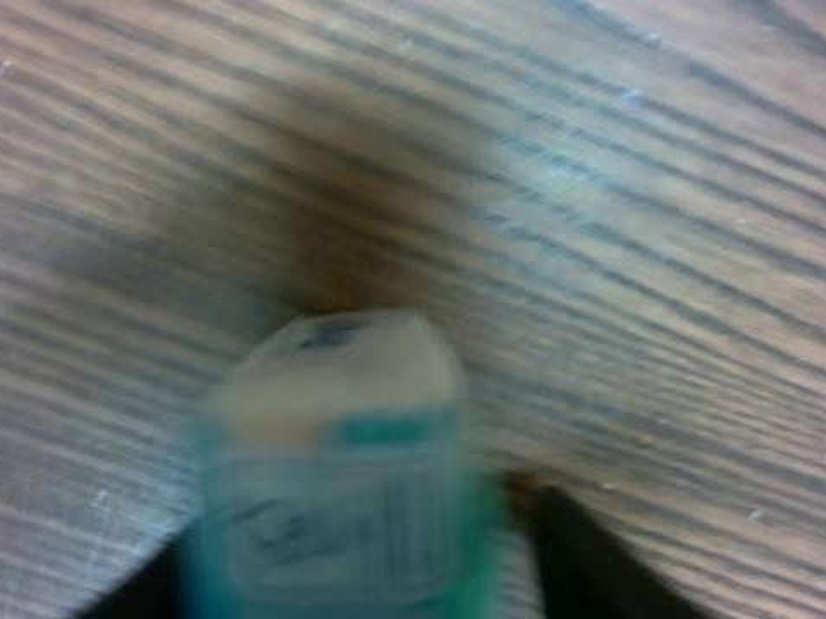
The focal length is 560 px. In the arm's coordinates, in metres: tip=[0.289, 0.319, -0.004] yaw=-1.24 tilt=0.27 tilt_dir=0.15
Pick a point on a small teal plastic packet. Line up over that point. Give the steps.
Small teal plastic packet: pixel (351, 509)
Going straight down, the gripper lands at: (408, 499)
Error right in the image ≈ -0.008 m
Error up in the image ≈ 0.014 m
Image right, in the arm's axes = (cos(yaw), sin(yaw)) = (cos(-1.24), sin(-1.24)) = (0.325, -0.946)
Image up, in the arm's axes = (-sin(yaw), cos(yaw)) = (0.946, 0.325)
Move = error right × image right + error up × image up = -0.008 × (0.325, -0.946) + 0.014 × (0.946, 0.325) = (0.011, 0.012) m
New position = tip + move = (0.289, 0.319) + (0.011, 0.012) = (0.300, 0.331) m
Length of the move = √(0.011² + 0.012²) = 0.016 m
Already lined up (within 0.02 m)? 0.016 < 0.02, so yes
